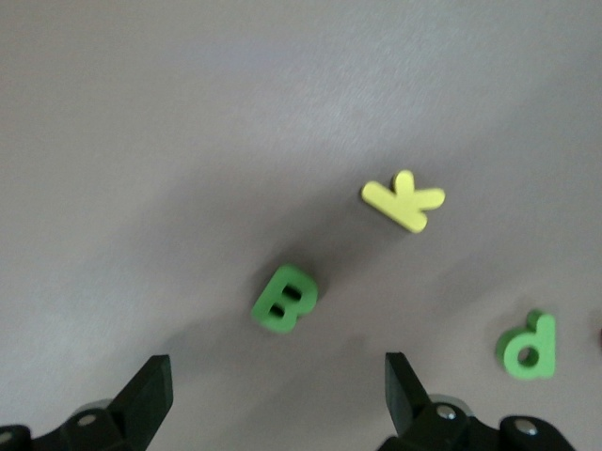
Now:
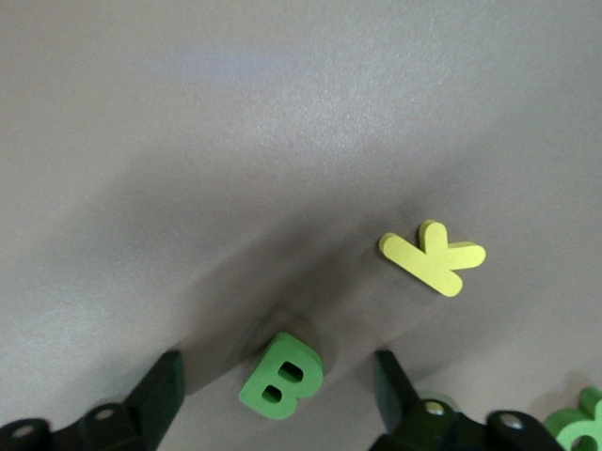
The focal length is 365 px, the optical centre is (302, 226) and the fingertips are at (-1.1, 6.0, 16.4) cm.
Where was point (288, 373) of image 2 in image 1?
[290, 294]
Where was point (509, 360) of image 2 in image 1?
[468, 287]
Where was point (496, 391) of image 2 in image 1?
[458, 315]
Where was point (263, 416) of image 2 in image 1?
[270, 332]
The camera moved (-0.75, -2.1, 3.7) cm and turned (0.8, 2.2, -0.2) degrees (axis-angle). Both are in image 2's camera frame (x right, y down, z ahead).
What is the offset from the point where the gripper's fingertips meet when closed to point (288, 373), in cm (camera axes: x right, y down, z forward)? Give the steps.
In image 1: (290, 294)
Lens distortion: small
Without the rotation = (290, 294) rotated by (-0.8, -2.2, 0.2) degrees = (276, 299)
Shift in y = 299 - 373 = -74 px
Pixels from centre = 299 - 226 = 73 px
Depth = (focal length * move down - pixels from centre * move ahead) / shift = (365 * (-2.1) - 73 * 3.7) / (-74) = (-766.5 - 270.1) / (-74) = -1036.6 / (-74) = 14.0 cm
Right of the camera = (x - centre x) * depth / focal length = (288 - 302) * 14.0 / 365 = -0.5 cm
Down from the camera = (y - centre y) * depth / focal length = (373 - 226) * 14.0 / 365 = 5.6 cm
Offset = (right, down, depth) - fingertips = (-0.5, 5.6, 14.0) - (-1.1, 6.0, 16.4) = (0.6, -0.4, -2.4) cm
Between the fingers? yes
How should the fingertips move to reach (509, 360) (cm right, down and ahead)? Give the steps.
In image 1: (468, 287)
Lens distortion: small
Without the rotation = (468, 287) rotated by (-0.8, -2.2, 0.2) degrees = (452, 292)
Shift in y = 292 - 360 = -68 px
Pixels from centre = 292 - 226 = 66 px
Depth = (focal length * move down - pixels from centre * move ahead) / shift = (365 * (-2.1) - 66 * 3.7) / (-68) = (-766.5 - 244.2) / (-68) = -1010.7 / (-68) = 14.9 cm
Right of the camera = (x - centre x) * depth / focal length = (509 - 302) * 14.9 / 365 = 8.5 cm
Down from the camera = (y - centre y) * depth / focal length = (360 - 226) * 14.9 / 365 = 5.5 cm
Offset = (right, down, depth) - fingertips = (8.5, 5.5, 14.9) - (-1.1, 6.0, 16.4) = (9.6, -0.5, -1.5) cm
Between the fingers? no
